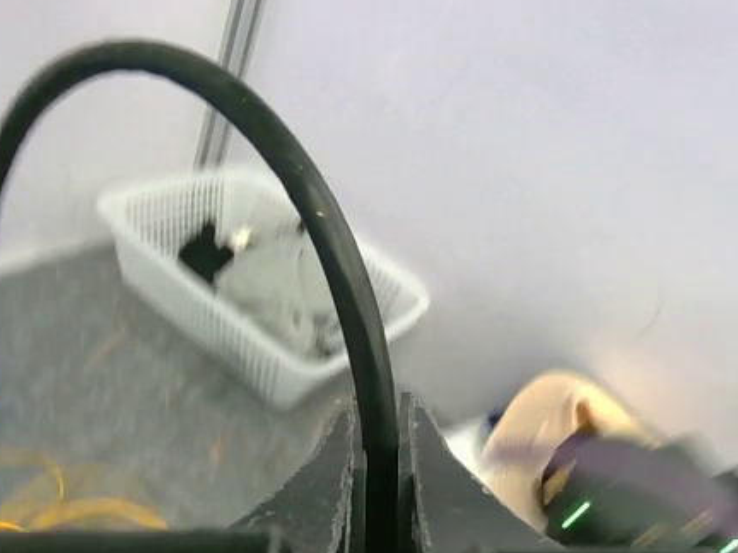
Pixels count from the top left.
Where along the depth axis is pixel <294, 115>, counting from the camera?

It's roughly 89.2 centimetres from the lens.

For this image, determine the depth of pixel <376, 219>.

86.8 centimetres.

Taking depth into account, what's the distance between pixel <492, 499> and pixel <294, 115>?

The distance is about 84.8 centimetres.

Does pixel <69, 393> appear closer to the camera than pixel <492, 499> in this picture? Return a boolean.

false

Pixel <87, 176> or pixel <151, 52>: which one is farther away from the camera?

Pixel <87, 176> is farther.

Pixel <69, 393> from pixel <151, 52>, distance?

That's roughly 62.1 centimetres.

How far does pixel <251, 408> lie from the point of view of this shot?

Roughly 73.3 centimetres from the viewpoint.

